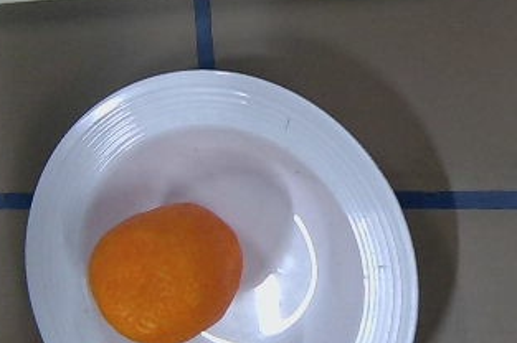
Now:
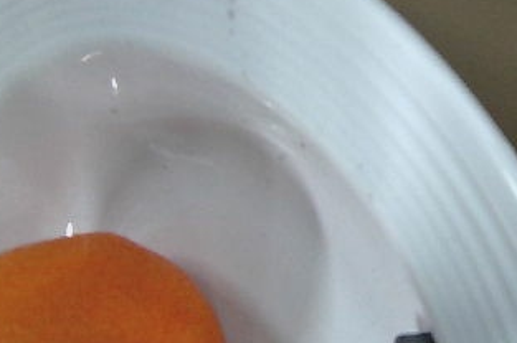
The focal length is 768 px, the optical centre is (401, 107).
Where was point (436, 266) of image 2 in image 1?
[350, 217]
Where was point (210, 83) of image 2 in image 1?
[259, 141]
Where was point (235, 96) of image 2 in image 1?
[268, 147]
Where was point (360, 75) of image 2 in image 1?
[333, 151]
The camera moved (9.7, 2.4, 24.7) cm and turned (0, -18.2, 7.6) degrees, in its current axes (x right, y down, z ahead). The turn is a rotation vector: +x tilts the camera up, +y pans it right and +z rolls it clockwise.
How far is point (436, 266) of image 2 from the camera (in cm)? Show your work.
In image 1: (350, 217)
Lens distortion: small
Without the rotation = (350, 217) rotated by (0, 18.2, -7.6) degrees = (613, 210)
Shift in x = 613 − 436 = 177 px
Pixels from centre = 613 − 401 = 212 px
Depth = (focal length × move right − pixels from centre × move ahead) ÷ shift = (768 × 9.7 − 212 × 24.7) ÷ 177 = (7449.6 − 5236.4) ÷ 177 = 2213.2 ÷ 177 = 12.5 cm
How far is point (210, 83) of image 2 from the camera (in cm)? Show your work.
In image 1: (259, 141)
Lens distortion: small
Without the rotation = (259, 141) rotated by (0, 18.2, -7.6) degrees = (510, 143)
Shift in x = 510 − 210 = 300 px
Pixels from centre = 510 − 401 = 109 px
Depth = (focal length × move right − pixels from centre × move ahead) ÷ shift = (768 × 9.7 − 109 × 24.7) ÷ 300 = (7449.6 − 2692.3) ÷ 300 = 4757.3 ÷ 300 = 15.9 cm
